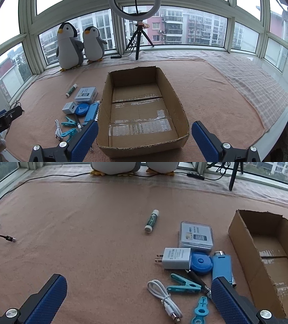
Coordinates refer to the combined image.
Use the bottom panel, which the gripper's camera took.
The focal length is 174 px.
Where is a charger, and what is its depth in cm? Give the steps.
Pixel: (175, 258)
Edges: (172, 269), (173, 247)
Span in the image = √((173 − 172)² + (269 − 247)²) = 22 px
Physical span ≈ 3.8 cm
Depth = focal length × physical span / span in the image = 174 × 3.8 / 22 = 30.1 cm
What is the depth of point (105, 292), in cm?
25.8
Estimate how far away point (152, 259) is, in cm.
31.7
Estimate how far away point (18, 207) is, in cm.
42.8
